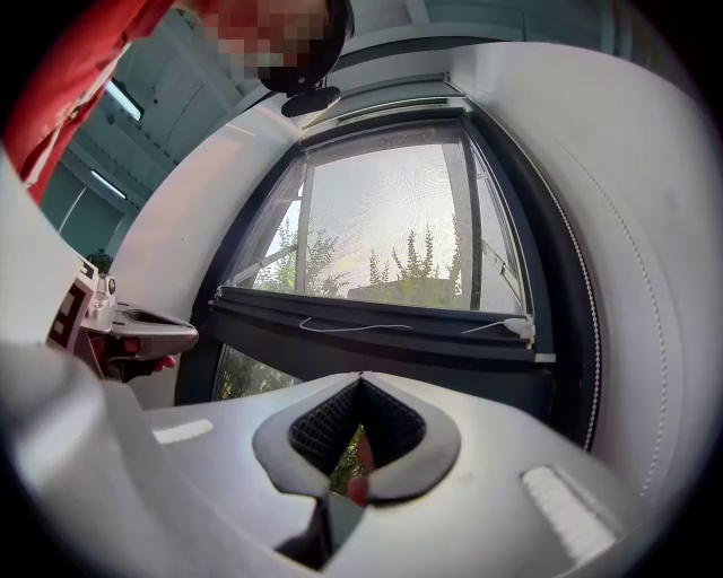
Pixel (488, 208) and pixel (372, 201): how much farther off is the second one in mm?
Answer:
~214 mm
Report the depth difference of pixel (473, 184) with respect to pixel (459, 362). Answer in mm.
Answer:
~261 mm
Between pixel (473, 184) and pixel (512, 265), how far is it in mm?
Answer:
~342 mm
I'm trying to figure out if pixel (512, 265) or pixel (372, 138) is closer to the camera. Which?
Answer:
pixel (512, 265)
Check whether the distance from the camera to pixel (415, 139) exceeds 400 mm. Return a boolean.
Answer:
true
Work out how far pixel (372, 138) is from pixel (372, 201). Answer in mm.
Answer:
~271 mm
